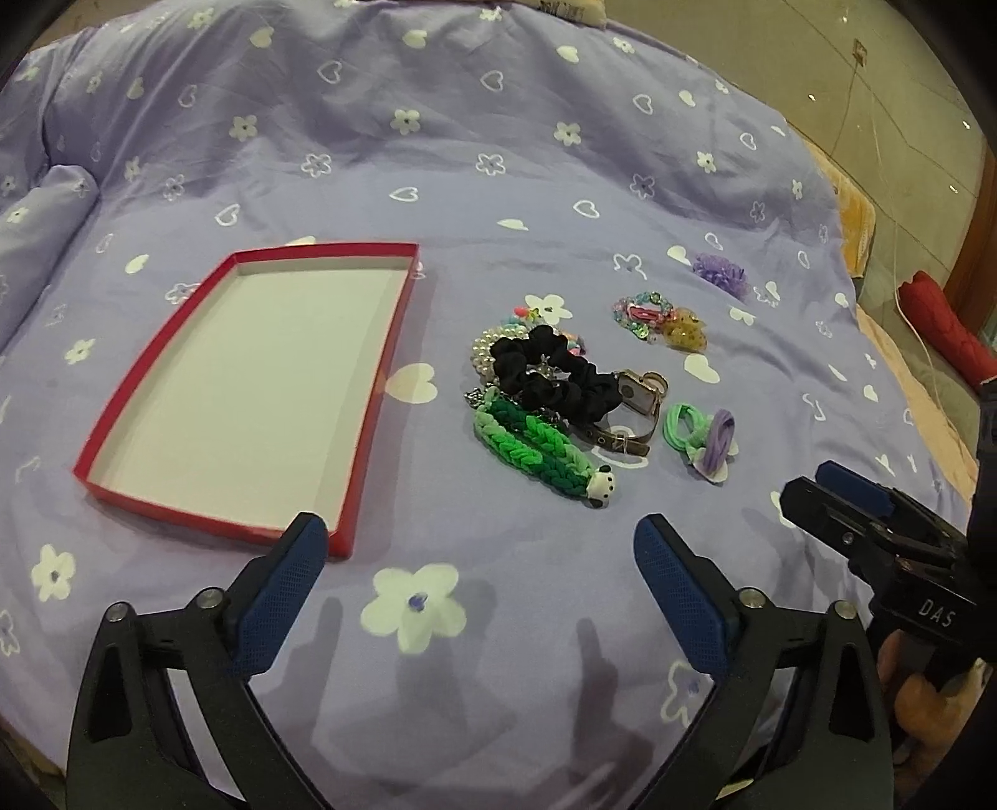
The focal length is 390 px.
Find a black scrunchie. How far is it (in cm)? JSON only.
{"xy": [583, 397], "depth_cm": 22.5}
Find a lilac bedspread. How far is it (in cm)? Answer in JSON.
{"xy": [562, 164], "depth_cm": 49.2}
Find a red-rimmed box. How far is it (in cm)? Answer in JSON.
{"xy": [240, 423], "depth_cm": 22.0}
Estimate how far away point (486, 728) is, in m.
0.111
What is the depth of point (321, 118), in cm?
38.9
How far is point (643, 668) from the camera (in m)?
0.130
